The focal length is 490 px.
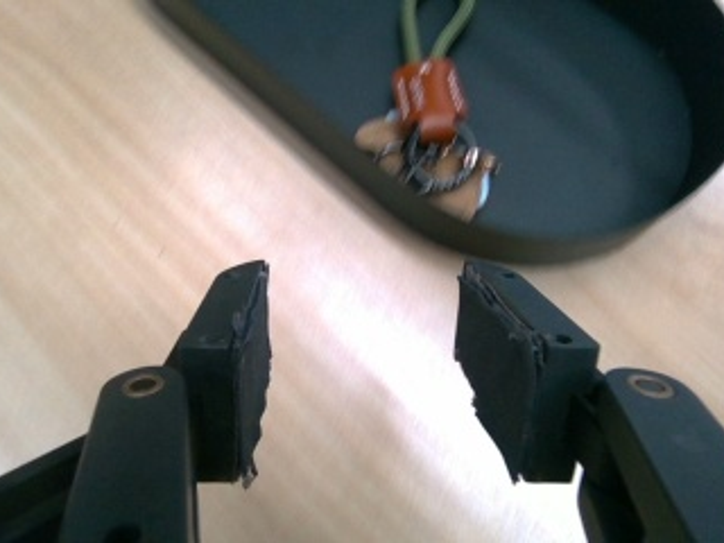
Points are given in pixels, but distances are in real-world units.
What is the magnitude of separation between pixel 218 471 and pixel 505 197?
159mm

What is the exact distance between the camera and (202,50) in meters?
0.220

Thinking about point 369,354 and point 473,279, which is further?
point 369,354

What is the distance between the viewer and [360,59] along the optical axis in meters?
0.222

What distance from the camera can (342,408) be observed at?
0.553 feet

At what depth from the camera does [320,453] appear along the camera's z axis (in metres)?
0.163

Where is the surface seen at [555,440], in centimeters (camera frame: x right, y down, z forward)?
(2.9, 2.6, 7.7)

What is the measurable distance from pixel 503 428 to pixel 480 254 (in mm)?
107

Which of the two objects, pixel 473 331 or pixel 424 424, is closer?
pixel 473 331

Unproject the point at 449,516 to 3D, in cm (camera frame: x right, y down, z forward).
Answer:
(2.7, 7.8, 15.9)

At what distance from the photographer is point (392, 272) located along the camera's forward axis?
7.37 inches

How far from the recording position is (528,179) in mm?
202

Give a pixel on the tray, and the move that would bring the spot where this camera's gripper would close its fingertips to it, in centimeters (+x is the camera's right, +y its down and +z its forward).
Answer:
(589, 102), offset (9.7, -7.9, 10.4)

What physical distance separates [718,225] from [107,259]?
238 mm

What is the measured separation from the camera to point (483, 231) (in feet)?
0.553

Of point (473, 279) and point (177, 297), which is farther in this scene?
point (177, 297)

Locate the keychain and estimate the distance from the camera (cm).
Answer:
(431, 114), 20.3 cm

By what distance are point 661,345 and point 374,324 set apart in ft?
0.336

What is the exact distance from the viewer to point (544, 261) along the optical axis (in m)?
0.183
